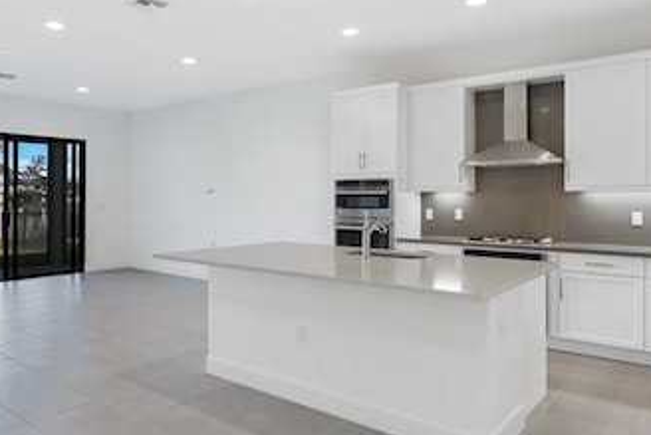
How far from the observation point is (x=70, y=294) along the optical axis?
6659 millimetres

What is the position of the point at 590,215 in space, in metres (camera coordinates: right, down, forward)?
(2.36, -0.04, 5.16)

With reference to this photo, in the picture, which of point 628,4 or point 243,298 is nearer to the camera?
point 243,298

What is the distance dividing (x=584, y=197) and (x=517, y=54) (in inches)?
59.6

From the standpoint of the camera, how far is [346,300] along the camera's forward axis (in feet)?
10.6

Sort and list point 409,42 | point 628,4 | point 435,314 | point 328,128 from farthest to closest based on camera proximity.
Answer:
point 328,128
point 409,42
point 628,4
point 435,314

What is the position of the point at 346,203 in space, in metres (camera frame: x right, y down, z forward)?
(0.19, -0.17, 6.04)

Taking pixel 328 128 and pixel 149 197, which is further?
pixel 149 197

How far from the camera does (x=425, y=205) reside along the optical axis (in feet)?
19.7

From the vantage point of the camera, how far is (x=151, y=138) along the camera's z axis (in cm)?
888

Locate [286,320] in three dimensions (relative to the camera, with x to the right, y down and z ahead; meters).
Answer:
(-0.28, 0.67, 3.53)

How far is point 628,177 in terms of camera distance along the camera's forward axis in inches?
185

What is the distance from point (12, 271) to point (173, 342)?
464cm

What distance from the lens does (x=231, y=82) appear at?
6964 mm

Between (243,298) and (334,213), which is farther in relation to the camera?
(334,213)

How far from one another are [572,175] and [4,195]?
760cm

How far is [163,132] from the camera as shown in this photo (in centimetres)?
870

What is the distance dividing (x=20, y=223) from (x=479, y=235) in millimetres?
6838

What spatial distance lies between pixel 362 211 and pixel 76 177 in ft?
17.4

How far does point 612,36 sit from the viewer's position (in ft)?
16.3

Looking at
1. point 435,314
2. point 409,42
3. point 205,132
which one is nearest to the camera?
point 435,314

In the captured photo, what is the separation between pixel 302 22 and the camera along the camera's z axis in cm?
460

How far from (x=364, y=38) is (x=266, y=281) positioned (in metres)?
2.81
